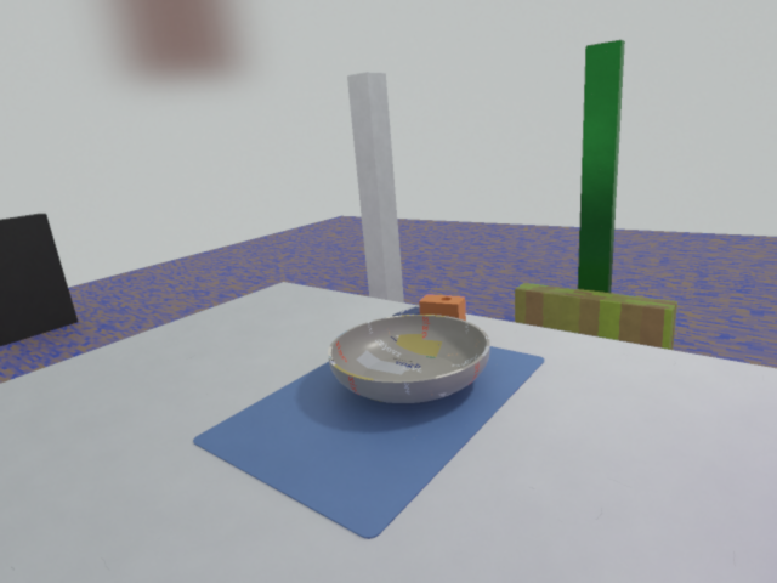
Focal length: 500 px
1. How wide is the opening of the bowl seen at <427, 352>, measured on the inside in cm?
19.1
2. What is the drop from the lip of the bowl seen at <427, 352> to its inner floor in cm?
4.4
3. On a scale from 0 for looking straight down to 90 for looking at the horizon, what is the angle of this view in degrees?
72
